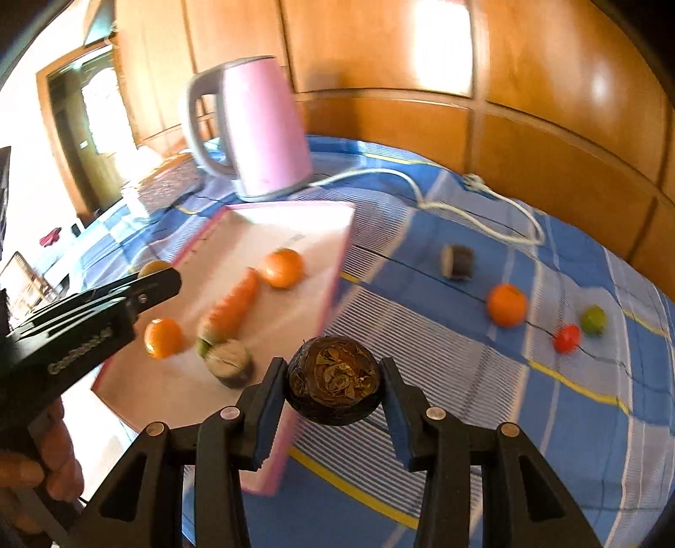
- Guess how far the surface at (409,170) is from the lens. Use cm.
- about 40.0 cm
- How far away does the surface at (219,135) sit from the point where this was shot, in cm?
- about 30.8 cm
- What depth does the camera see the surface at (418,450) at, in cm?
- about 6.3 cm
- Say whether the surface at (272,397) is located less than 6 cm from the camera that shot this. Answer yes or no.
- no
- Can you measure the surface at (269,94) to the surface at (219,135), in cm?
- about 9.6 cm
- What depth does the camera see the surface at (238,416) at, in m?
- about 0.073 m
